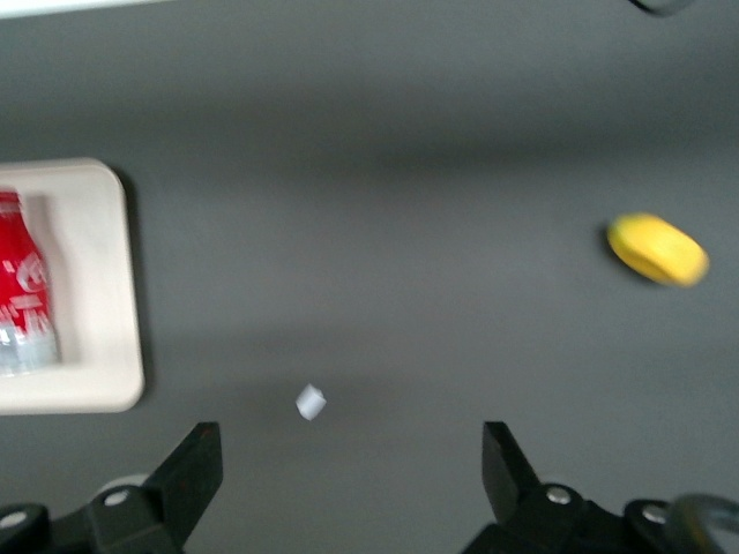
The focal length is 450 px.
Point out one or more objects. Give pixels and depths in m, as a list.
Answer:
- tray (102, 290): 0.481 m

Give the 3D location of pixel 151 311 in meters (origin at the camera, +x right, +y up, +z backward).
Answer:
(-0.241, -0.036, -0.479)

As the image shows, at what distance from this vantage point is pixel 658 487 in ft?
1.518

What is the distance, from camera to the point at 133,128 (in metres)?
0.466

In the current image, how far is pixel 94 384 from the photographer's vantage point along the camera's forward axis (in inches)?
19.20

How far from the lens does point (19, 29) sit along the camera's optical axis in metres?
0.460

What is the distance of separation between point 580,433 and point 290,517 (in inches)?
12.84

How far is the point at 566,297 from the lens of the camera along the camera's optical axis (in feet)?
1.479

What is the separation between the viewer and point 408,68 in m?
0.445

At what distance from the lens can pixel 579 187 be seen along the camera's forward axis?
44.1cm

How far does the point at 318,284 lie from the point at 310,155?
13.3cm

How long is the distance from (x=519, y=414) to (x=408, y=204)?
0.248 metres

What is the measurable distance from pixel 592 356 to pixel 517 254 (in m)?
0.131

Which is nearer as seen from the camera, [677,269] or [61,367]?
[677,269]

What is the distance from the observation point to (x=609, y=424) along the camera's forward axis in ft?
1.510

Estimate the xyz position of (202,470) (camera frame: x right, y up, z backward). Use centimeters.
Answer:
(-4.9, -5.5, -12.6)

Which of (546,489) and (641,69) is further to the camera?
(641,69)
